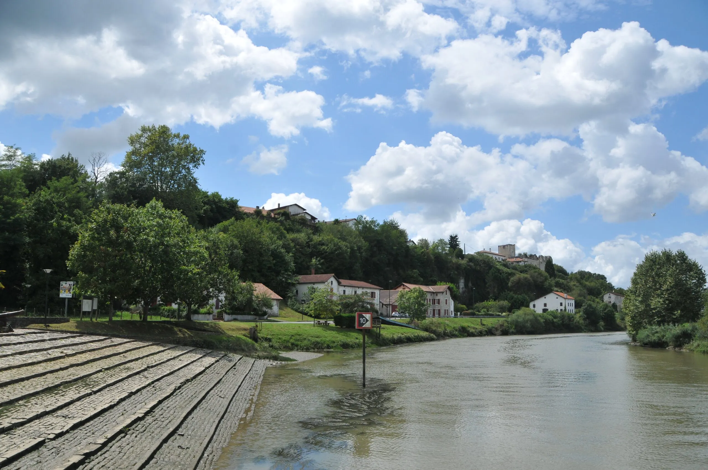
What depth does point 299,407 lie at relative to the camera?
60.9ft

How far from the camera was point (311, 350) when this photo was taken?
1720 inches

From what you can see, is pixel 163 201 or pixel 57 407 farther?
pixel 163 201

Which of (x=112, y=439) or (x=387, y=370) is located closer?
(x=112, y=439)

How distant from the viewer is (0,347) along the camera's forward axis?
60.3ft

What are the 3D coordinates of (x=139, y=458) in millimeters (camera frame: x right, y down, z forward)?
(-4481, 4672, 10484)

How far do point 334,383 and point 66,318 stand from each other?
57.8 feet

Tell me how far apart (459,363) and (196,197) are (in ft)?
151

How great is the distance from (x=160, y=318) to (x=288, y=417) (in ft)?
118

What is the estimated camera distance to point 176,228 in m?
35.9

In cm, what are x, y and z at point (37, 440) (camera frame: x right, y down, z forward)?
(-649, 422, 1030)

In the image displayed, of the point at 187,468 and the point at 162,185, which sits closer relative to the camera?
the point at 187,468

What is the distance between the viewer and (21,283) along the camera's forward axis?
42.8 metres

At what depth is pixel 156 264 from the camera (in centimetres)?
3241

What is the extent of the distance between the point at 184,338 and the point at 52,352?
13.1 metres

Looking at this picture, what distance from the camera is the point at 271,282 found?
261 feet

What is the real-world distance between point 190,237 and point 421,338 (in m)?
36.5

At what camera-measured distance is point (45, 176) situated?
6175 cm

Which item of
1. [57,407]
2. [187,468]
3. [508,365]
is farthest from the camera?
[508,365]

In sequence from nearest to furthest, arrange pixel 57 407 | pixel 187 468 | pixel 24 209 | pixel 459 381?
pixel 187 468
pixel 57 407
pixel 459 381
pixel 24 209

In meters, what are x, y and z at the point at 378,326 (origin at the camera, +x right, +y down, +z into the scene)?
(1.64, 6.05, 33.34)

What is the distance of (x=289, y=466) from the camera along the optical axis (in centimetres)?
1141

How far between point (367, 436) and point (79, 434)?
7339 mm
